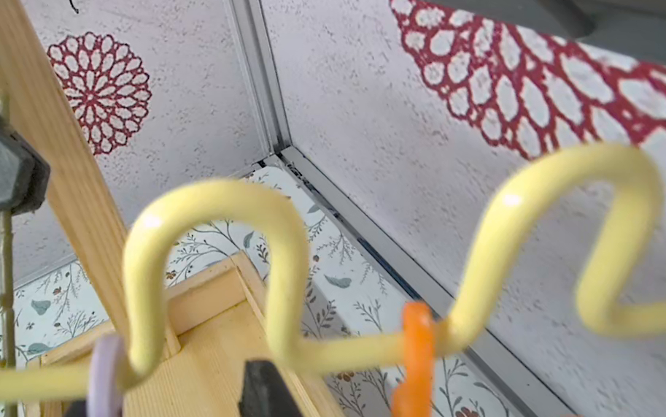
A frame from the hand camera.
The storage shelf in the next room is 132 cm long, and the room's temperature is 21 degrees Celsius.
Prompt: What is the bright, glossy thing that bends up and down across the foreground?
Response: A wavy yellow tube or rod

Prompt: quick q: the point at (117,212) under 80 cm from the cam?
Response: Yep

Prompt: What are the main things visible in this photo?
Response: Wavy yellow tube, orange and lilac pieces, wooden frame, patterned panels

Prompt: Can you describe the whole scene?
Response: A glossy, wavy yellow tube runs across the foreground, with an orange piece and a pale lilac piece on it. Behind it are a wooden frame and a surface printed with leaves and branches. Pale walls with red lace-like patterns meet at a metal-edged corner.

Prompt: How much greater is the camera distance to the point at (416,242) than to the lilac clip near (106,403)? [cm] Just the number.
Response: 49.2

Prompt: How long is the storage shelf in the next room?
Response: The storage shelf is 132 cm long.

Prompt: What's the distance to the point at (505,125) from the camera position? [cm] Just the number.
Response: 37.8

